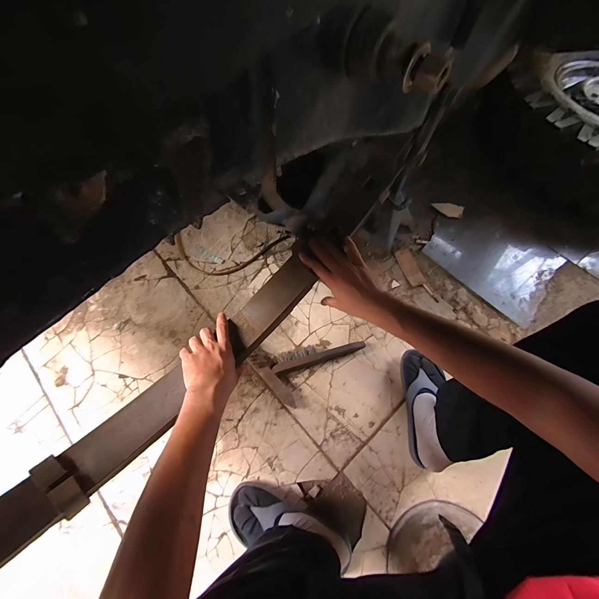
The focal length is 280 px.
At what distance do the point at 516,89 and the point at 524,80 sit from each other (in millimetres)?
25

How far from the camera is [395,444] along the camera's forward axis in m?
0.616

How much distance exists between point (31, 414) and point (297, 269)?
671 millimetres

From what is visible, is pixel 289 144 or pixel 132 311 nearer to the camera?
pixel 289 144

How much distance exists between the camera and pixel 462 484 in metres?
0.569

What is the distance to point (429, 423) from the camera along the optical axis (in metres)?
0.545

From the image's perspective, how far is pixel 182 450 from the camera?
11.09 inches

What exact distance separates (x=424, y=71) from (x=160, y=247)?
79.9 centimetres

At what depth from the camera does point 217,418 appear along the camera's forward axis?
338mm

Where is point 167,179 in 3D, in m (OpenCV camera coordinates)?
(-0.079, -0.072, 0.169)

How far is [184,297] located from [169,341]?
121 mm

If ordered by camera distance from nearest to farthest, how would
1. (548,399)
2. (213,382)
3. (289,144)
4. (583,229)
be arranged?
(289,144)
(548,399)
(213,382)
(583,229)

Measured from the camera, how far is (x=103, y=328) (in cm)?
71.1

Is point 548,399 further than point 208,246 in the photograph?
No

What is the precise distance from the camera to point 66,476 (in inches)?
12.90

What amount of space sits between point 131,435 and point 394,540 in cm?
51.6

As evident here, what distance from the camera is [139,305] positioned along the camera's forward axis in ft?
2.453

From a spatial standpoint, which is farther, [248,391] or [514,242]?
[514,242]

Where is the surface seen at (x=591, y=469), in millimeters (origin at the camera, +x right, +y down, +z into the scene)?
(248, 144, 239)

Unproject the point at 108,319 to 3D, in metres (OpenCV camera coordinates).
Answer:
(-0.491, 0.050, 0.724)

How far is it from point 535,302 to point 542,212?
1.047ft

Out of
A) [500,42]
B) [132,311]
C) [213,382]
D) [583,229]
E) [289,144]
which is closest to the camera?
[289,144]

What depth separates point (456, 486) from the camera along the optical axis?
570 millimetres
